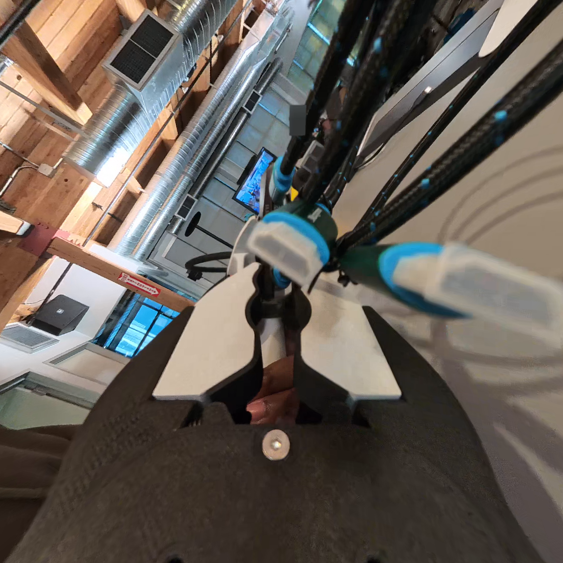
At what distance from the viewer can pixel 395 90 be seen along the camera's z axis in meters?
3.293

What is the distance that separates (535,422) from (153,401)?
155 mm

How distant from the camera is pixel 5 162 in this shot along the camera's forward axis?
2.237 m

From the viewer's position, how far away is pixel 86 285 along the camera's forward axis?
371.8 centimetres

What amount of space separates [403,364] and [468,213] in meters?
0.189

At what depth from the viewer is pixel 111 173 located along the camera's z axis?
2.279 meters

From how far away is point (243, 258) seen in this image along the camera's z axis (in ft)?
0.595

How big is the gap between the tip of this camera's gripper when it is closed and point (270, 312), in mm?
69

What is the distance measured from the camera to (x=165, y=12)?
268.1 centimetres

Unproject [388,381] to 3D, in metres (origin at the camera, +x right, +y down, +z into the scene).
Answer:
(0.030, 0.028, 0.067)

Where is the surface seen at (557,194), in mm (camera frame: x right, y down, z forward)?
(168, -53, 144)

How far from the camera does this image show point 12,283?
2.393m

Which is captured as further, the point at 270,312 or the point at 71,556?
the point at 270,312

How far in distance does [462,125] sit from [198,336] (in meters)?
0.351

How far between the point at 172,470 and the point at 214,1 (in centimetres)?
377.8

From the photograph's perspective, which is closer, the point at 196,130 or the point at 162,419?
the point at 162,419

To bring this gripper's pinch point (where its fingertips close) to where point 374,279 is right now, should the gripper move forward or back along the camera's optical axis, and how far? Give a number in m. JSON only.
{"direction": "back", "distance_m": 0.088}

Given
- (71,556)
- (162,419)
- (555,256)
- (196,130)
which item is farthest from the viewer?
(196,130)

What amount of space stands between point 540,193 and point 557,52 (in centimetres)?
16.9

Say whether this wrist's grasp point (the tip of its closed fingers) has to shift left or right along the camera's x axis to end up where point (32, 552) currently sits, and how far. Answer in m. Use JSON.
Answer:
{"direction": "left", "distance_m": 0.041}

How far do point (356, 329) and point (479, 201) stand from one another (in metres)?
0.189

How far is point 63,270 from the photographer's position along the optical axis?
354.2 cm

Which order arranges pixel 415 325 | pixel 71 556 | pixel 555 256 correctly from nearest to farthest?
pixel 71 556, pixel 555 256, pixel 415 325

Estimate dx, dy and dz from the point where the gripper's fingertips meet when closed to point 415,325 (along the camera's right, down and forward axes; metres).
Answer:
(0.106, 0.043, 0.040)

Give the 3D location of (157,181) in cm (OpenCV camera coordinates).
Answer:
(-224.7, -180.1, 427.4)

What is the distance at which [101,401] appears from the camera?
62 millimetres
